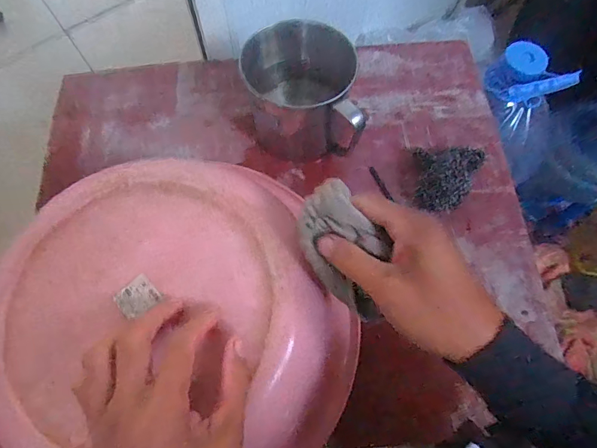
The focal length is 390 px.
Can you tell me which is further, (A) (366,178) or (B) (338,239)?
(A) (366,178)

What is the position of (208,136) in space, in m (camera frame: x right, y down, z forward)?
(-0.116, -0.112, 0.499)

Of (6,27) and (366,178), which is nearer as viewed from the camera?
(366,178)

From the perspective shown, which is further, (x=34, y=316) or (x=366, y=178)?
(x=366, y=178)

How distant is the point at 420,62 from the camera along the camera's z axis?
0.540 metres

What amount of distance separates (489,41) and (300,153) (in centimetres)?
60.0

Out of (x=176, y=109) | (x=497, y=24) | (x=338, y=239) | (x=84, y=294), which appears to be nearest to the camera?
(x=338, y=239)

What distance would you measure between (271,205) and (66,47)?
1.021 meters

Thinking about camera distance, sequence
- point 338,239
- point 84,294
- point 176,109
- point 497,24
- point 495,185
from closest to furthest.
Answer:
point 338,239, point 84,294, point 495,185, point 176,109, point 497,24

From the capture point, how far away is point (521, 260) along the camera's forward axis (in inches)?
17.74

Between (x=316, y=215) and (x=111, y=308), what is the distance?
0.179 m

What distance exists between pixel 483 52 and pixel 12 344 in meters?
0.912

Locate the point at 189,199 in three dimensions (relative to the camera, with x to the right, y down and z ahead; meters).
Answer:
(-0.094, -0.021, 0.335)

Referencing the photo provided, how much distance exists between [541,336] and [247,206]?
1.141 feet

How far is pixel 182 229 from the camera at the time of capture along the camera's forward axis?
33.1 cm

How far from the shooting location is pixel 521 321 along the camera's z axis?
424 millimetres

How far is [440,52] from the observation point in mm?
541

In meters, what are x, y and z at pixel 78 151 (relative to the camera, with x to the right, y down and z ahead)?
(-0.283, -0.092, 0.497)

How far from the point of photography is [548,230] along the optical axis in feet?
2.699

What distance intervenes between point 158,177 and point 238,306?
0.444 feet

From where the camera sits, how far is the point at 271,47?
1.406ft

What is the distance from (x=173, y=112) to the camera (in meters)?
0.522

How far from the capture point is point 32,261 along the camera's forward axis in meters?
0.317
